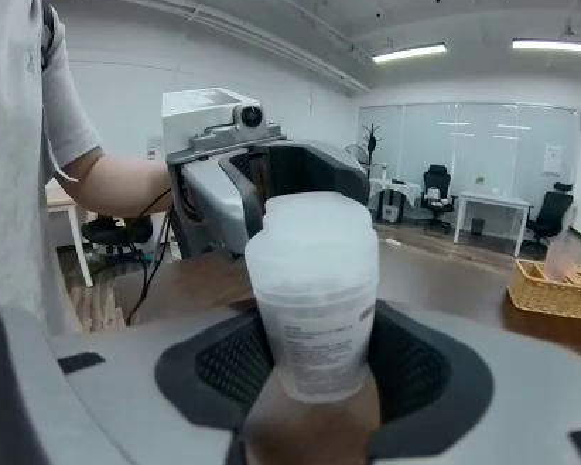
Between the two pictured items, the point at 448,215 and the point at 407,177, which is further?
the point at 407,177

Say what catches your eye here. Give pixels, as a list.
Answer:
- container [315,298]

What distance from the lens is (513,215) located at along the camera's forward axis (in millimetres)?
2301

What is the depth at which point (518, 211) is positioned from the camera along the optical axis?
7.319 feet

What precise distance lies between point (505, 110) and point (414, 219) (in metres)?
2.543

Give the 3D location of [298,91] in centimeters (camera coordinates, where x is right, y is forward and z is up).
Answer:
(8.9, 333.2, 253.8)

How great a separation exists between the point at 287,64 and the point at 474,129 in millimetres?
3477

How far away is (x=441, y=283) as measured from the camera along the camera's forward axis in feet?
1.654

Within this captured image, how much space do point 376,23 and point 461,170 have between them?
300.5 cm

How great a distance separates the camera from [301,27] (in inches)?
102.56

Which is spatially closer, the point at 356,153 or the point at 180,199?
the point at 180,199

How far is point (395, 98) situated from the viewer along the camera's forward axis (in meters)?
3.417

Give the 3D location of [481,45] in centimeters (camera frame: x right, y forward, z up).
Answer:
(319.7, 186.2, 309.7)

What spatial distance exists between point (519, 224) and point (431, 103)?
2.635 m

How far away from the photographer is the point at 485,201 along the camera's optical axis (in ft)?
7.106

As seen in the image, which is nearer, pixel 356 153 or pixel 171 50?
pixel 171 50

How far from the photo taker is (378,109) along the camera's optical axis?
12.375 feet

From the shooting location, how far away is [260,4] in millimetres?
2103
